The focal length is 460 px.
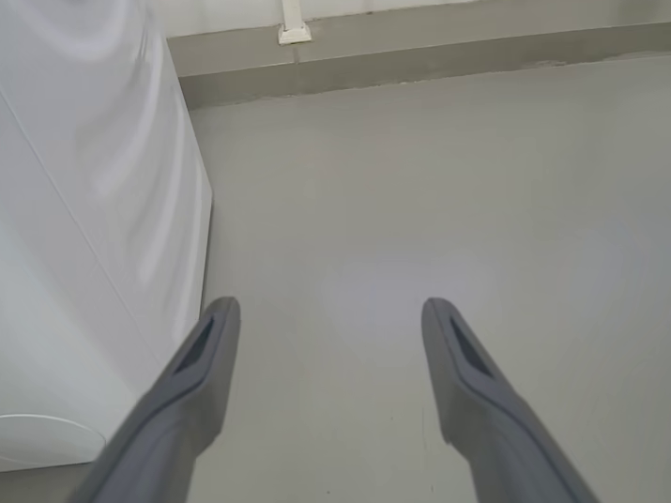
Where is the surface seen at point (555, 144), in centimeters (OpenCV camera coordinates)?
(36.6, -17.8, 75.9)

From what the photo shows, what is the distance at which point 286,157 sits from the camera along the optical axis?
79.2 centimetres

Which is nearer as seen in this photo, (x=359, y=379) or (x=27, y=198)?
(x=27, y=198)

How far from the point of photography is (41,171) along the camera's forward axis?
10.15 inches

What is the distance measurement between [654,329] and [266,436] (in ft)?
1.379

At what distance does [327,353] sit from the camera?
507 millimetres

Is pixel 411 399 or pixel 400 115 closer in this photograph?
pixel 411 399

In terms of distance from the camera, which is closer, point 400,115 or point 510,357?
point 510,357

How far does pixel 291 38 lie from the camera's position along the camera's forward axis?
3.107 ft

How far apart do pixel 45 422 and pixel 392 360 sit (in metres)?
0.327

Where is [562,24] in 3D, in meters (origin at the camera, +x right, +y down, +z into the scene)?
(0.484, -0.481, 0.954)

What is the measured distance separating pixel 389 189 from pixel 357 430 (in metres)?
0.384

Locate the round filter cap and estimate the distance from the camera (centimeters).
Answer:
[35, 437], 37.7 centimeters

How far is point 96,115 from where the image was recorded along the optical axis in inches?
13.13

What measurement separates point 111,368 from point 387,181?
1.668ft

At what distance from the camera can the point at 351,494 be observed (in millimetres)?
401

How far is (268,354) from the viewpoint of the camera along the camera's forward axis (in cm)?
51.4

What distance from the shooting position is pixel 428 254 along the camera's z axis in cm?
60.2
